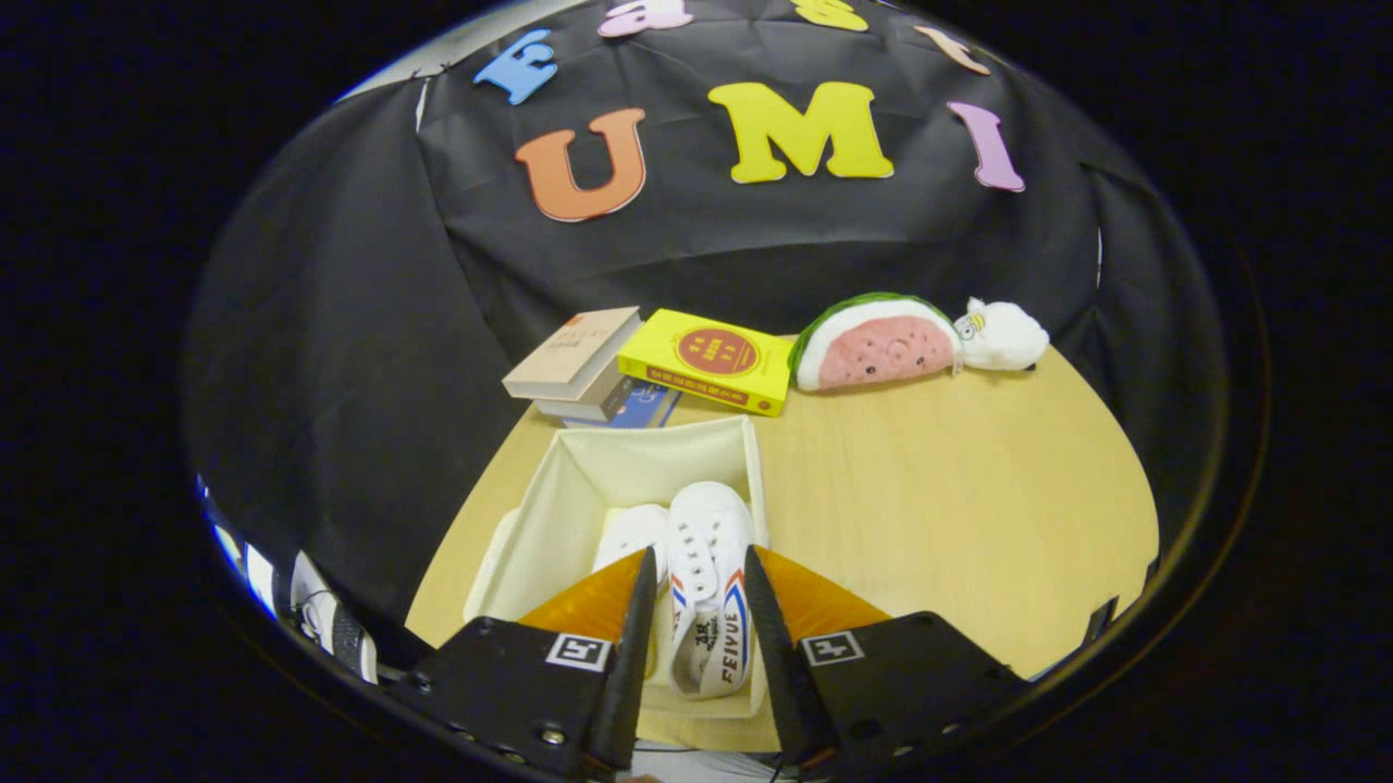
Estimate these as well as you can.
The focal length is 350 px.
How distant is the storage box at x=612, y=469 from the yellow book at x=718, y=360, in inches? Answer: Somewhere around 10.8 in.
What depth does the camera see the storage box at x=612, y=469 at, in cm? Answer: Estimated at 32.8 cm.
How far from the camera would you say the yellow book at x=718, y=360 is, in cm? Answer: Close to 53.1 cm.
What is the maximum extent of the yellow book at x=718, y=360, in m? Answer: Roughly 0.262 m.
